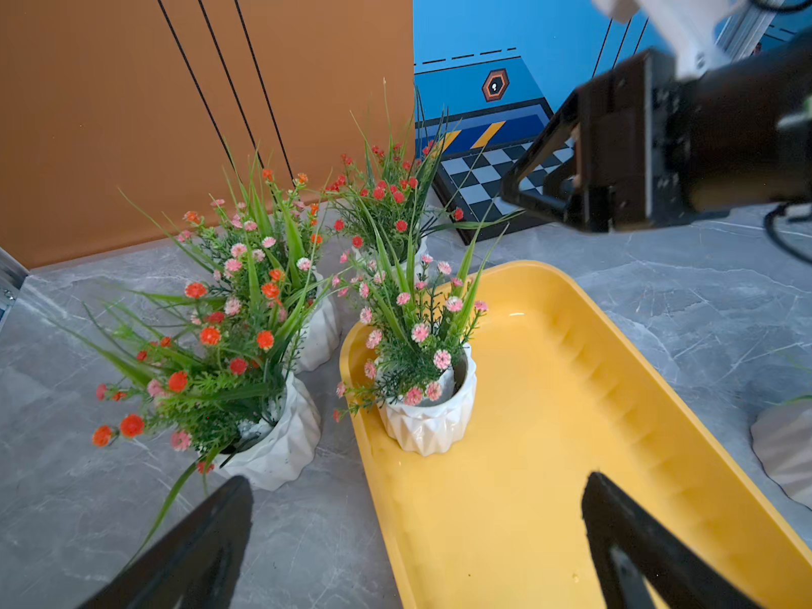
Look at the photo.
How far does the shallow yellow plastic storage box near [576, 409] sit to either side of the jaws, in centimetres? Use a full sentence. With respect to the gripper tips, the lateral displacement of the shallow yellow plastic storage box near [576, 409] is 15.8 cm to the right.
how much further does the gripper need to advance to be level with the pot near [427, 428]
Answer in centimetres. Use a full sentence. For the fingertips to be even with the pot near [427, 428], the arm must advance 13.9 cm.
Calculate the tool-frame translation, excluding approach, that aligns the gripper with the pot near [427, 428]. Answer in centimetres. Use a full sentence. The sideways and vertical offset from the gripper's axis to the pot near [427, 428] is 0.7 cm to the right and 12.3 cm down.
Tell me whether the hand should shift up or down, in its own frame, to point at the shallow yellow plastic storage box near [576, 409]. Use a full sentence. In the end effector's frame, the vertical direction toward the shallow yellow plastic storage box near [576, 409] is down.
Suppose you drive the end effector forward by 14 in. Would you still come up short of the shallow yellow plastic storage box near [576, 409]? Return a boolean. false
